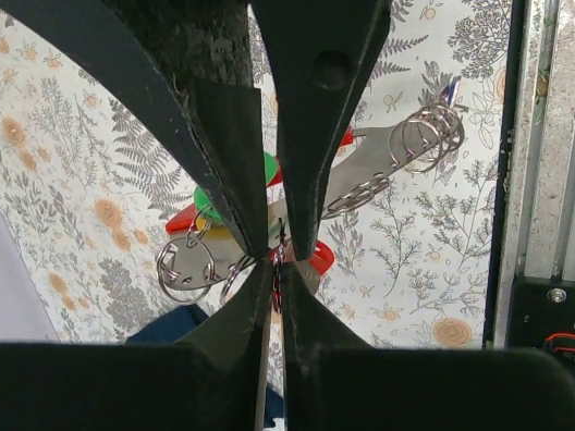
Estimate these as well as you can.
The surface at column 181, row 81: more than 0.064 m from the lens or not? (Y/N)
Y
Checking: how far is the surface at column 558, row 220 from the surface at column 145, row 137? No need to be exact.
Around 0.42 m.
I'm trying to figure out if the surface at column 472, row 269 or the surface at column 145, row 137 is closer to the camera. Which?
It looks like the surface at column 472, row 269 is nearer.
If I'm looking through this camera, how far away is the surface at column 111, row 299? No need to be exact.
The depth is 0.65 m.
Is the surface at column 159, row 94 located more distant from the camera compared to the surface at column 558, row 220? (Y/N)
N
